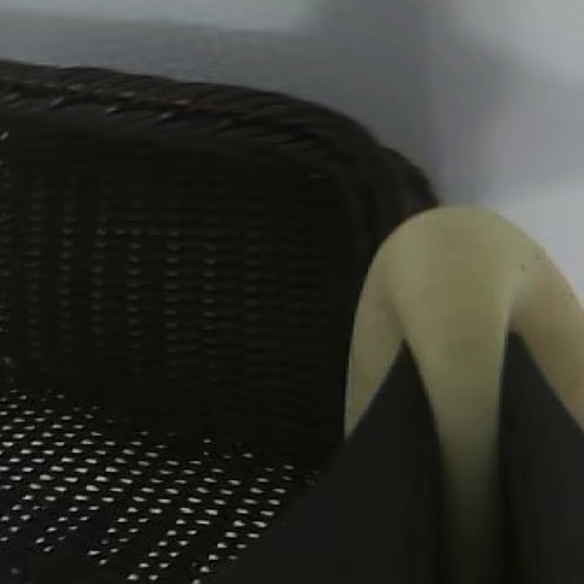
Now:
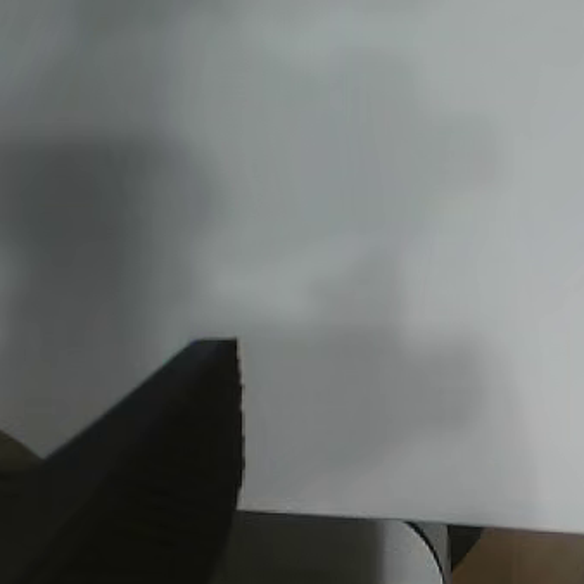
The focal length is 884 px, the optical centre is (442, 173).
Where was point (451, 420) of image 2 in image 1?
out of view
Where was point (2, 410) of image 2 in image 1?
out of view
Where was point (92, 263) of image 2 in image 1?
out of view
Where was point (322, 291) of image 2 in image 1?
out of view
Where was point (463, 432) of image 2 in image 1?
out of view
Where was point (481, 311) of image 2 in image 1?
out of view
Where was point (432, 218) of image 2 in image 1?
out of view
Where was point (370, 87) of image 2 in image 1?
out of view
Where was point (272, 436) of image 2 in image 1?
out of view
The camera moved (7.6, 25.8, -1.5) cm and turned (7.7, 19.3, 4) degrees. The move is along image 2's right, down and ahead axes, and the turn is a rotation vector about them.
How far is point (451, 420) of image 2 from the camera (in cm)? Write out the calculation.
In image 1: out of view, so can't triangulate
Depth by eye ≈ 31.3 cm
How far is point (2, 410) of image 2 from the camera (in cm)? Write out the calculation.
In image 1: out of view, so can't triangulate
Depth by eye ≈ 31.3 cm
